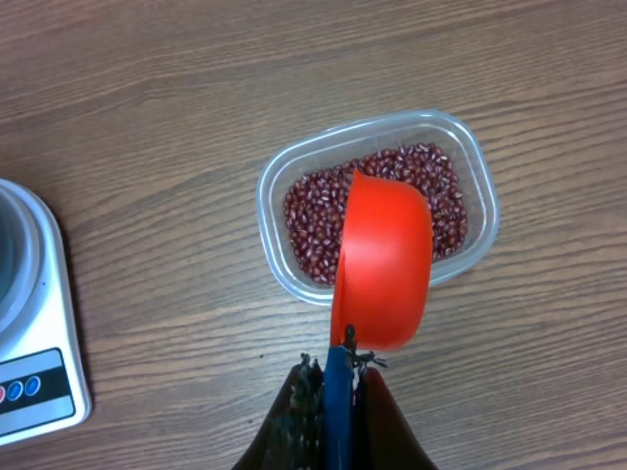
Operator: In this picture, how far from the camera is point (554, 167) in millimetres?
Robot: Roughly 341 mm.
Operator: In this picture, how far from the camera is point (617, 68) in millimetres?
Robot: Roughly 347 mm.
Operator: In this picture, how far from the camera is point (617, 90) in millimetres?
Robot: Roughly 344 mm.
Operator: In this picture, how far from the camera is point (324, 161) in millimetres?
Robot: Roughly 310 mm.
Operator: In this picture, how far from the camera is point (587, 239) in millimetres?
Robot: Roughly 328 mm.
